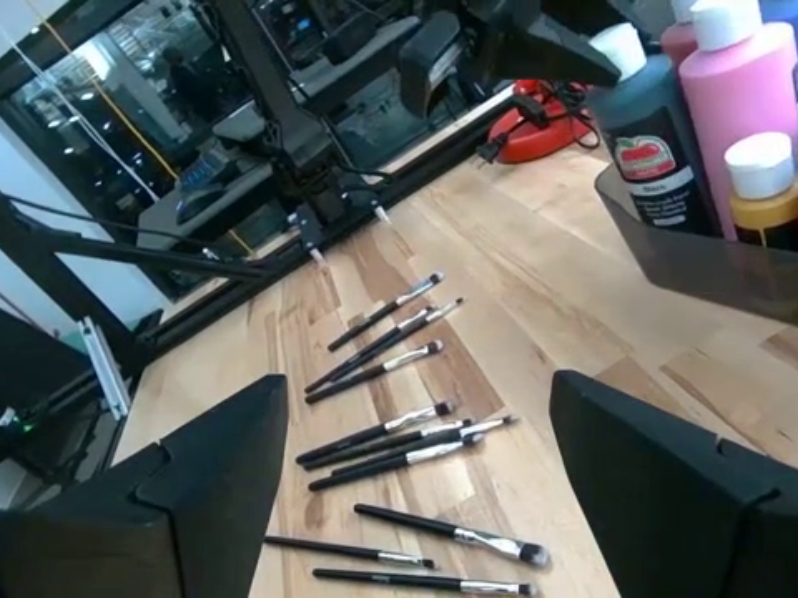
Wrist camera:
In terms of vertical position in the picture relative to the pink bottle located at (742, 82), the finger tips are further down.
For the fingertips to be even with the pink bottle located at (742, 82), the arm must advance 18.7cm.
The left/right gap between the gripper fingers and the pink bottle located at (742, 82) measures 16.7cm right.
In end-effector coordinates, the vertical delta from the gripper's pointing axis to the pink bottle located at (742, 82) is 6.4cm up.
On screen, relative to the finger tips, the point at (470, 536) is lower.
